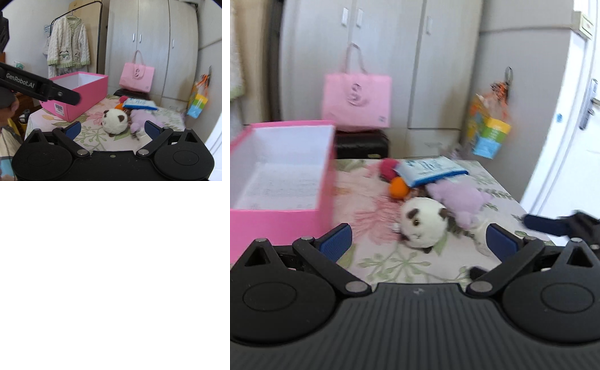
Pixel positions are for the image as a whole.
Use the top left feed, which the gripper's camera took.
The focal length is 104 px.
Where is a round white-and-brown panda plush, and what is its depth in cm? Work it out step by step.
Pixel: (115, 121)
Endpoints: (101, 121), (128, 121)
Size in pixels = 128 − 101 = 27 px
Physical size ≈ 7.3 cm
Depth = focal length × physical size / size in pixels = 104 × 7.3 / 27 = 28.1 cm
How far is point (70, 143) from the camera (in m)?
0.064
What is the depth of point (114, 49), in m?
1.074
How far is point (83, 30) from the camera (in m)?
1.060
